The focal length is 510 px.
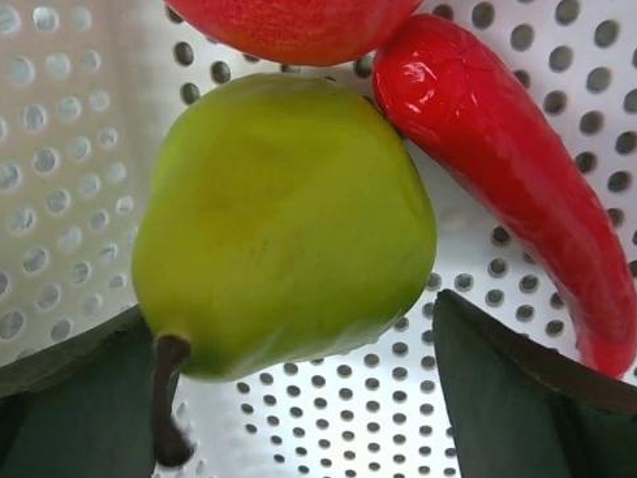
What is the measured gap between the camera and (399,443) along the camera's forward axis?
214 mm

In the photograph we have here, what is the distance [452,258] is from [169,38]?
4.40 inches

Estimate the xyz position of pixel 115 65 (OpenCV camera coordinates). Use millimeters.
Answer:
(-59, -51, 149)

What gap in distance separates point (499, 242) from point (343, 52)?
9.6cm

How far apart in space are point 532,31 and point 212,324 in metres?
0.112

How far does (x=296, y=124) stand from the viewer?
0.108 metres

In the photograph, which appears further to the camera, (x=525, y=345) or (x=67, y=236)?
(x=67, y=236)

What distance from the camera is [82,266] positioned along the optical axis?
148 millimetres

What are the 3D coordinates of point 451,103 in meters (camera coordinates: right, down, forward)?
(0.031, -0.031, 0.117)

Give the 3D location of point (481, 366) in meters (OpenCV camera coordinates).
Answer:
(0.033, 0.026, 0.102)

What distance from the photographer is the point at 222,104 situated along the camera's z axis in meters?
0.113

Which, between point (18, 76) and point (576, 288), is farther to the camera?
point (576, 288)

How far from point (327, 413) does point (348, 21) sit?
167 millimetres

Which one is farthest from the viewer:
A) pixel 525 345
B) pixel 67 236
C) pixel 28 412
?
pixel 67 236

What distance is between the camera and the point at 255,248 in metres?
0.096

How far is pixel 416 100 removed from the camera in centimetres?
11.8

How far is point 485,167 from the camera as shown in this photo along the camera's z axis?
12.3cm

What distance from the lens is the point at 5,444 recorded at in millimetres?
68

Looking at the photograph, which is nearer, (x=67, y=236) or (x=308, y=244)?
(x=308, y=244)

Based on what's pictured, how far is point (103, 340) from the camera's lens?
10.2cm

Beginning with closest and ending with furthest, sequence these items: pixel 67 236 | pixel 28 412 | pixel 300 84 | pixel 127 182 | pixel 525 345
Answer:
pixel 28 412 → pixel 525 345 → pixel 300 84 → pixel 67 236 → pixel 127 182

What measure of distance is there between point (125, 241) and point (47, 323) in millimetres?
37
